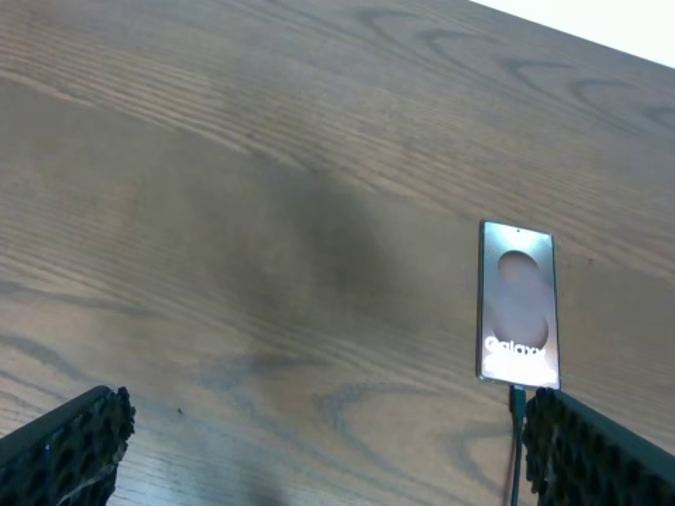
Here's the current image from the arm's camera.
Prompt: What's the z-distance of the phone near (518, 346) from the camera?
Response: Roughly 42.1 cm.

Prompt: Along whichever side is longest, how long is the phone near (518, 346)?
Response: Roughly 15.8 cm.

